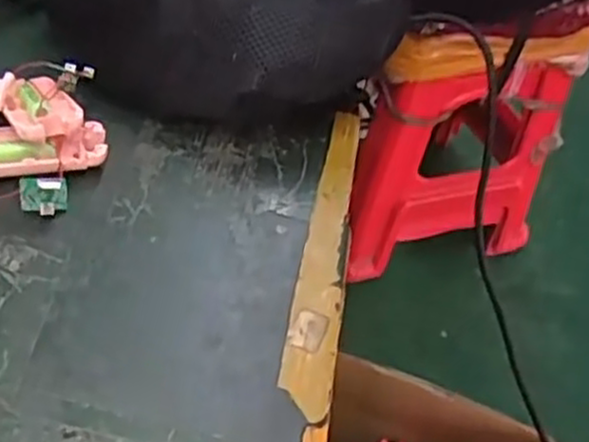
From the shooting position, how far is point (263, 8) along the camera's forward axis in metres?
0.503

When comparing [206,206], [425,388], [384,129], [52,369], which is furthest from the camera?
[384,129]

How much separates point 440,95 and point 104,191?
2.671 ft

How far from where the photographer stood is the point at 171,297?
44.2 cm

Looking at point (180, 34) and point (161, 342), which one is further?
point (180, 34)

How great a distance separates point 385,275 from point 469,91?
0.341 metres

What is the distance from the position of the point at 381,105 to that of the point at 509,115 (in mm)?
246

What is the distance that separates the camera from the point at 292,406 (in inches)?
15.70

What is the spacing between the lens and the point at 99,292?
431 millimetres

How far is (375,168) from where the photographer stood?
1239 mm

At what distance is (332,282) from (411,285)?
0.924 metres

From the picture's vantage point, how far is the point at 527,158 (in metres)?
1.327

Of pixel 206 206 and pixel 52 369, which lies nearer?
pixel 52 369

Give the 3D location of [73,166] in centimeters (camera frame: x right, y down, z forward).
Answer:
(-14.3, -3.6, 47.8)

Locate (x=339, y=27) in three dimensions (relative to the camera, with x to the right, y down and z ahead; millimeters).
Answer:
(28, -127, 516)

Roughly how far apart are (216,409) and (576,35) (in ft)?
3.269

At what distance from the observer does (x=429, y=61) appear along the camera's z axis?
3.693 ft

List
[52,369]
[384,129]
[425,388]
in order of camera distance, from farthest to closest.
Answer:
[384,129] > [425,388] > [52,369]

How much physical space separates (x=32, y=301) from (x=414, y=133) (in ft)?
2.869

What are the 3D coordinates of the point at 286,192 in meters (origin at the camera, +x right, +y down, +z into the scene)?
(-0.006, -0.019, 0.510)

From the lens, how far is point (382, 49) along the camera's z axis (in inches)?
21.23

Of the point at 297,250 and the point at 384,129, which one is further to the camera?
the point at 384,129

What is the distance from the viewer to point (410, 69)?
1.124 meters
